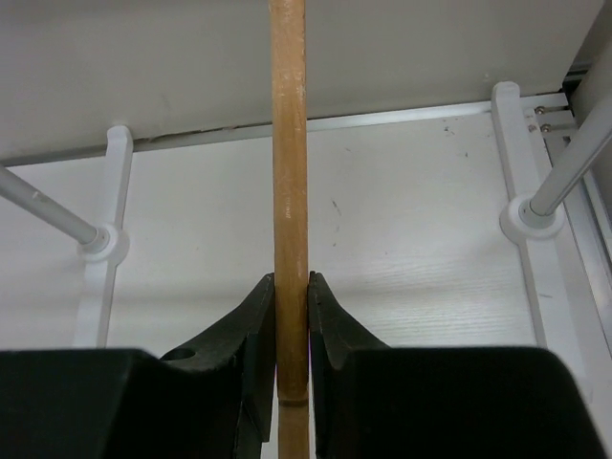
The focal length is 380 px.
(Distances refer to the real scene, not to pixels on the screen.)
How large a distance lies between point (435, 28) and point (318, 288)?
41.9cm

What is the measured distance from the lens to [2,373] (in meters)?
0.033

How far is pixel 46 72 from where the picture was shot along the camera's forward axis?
465 mm

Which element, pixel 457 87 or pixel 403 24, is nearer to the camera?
pixel 403 24

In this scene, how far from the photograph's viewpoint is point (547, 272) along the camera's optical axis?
381 mm

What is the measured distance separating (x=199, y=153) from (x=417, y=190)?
30.7 cm

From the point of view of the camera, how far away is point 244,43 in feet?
1.444

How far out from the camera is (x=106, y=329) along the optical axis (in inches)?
17.81

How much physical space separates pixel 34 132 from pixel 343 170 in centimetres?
46.0

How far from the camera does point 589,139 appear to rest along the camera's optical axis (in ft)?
0.889

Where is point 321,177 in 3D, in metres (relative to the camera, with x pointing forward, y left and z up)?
(0.492, -0.018, 0.071)

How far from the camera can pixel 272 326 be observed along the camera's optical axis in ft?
0.364

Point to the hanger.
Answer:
(289, 172)

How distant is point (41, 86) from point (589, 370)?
70.3cm

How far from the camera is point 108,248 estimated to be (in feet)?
1.548

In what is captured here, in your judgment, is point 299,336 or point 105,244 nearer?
point 299,336

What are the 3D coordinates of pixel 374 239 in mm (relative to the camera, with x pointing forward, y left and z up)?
(446, -78, -9)
